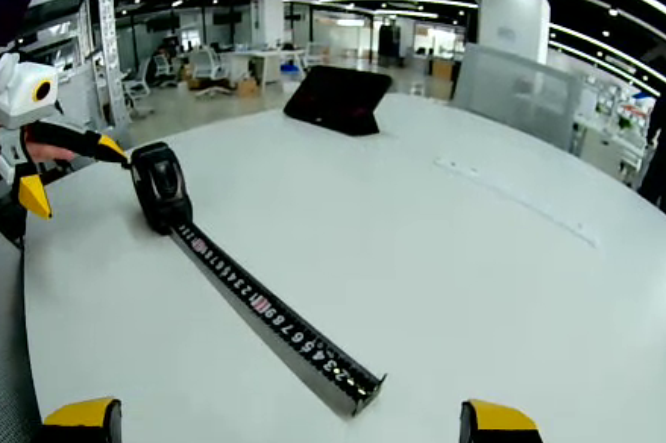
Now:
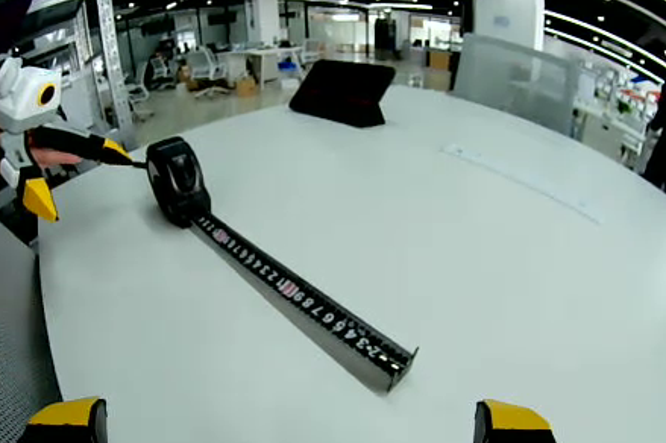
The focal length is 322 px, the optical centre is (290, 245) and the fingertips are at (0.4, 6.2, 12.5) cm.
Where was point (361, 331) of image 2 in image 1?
[330, 353]
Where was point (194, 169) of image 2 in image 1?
[176, 176]
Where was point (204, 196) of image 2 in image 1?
[185, 203]
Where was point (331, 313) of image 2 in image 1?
[301, 332]
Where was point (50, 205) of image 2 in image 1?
[44, 202]
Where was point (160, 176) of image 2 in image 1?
[142, 182]
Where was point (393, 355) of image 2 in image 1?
[360, 380]
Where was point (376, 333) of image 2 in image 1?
[345, 355]
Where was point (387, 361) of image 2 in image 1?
[354, 386]
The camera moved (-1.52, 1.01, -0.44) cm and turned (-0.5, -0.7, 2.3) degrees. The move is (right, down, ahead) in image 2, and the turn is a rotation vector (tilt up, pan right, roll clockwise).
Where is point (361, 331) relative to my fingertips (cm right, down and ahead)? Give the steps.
Same point in image 1: (330, 353)
Lens distortion: small
With the camera's turn undone = (330, 353) rotated by (0.5, 0.7, -2.3) degrees = (338, 348)
Shift in x = 338 − 361 = -23 px
Pixels from centre = 338 − 290 = 48 px
Depth = (focal length × move right − pixels from centre × move ahead) / shift = (322 × (-1.52) − 48 × (-0.44)) / (-23) = (-489.44 − (-21.12)) / (-23) = -468.32 / (-23) = 20.4 cm
Right of the camera ≈ 4.7 cm
Down from the camera ≈ 5.7 cm
Offset = (right, down, depth) − fingertips = (4.7, 5.7, 20.4) − (0.4, 6.2, 12.5) = (4.3, -0.5, 7.9) cm
If I closed now, would that point be between the fingertips? no
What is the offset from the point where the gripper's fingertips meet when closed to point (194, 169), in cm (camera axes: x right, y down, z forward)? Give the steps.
Same point in image 1: (176, 176)
Lens distortion: too large to triangulate
Estimated depth ≈ 30.7 cm
Right of the camera ≈ -9.6 cm
Down from the camera ≈ -7.6 cm
Offset = (right, down, depth) − fingertips = (-9.6, -7.6, 30.7) − (0.4, 6.2, 12.5) = (-10.0, -13.8, 18.2) cm
If I closed now, would that point be between the fingertips? no
